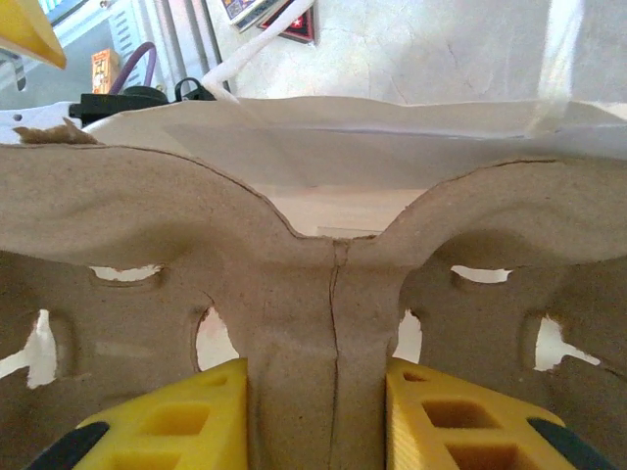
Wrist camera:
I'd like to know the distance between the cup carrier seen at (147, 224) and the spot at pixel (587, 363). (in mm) 127 millimetres
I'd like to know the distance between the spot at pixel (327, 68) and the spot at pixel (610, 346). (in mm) 335 millimetres
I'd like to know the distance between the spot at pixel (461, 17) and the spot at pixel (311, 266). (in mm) 343 millimetres
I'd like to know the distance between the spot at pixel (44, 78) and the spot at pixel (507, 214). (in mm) 626 millimetres
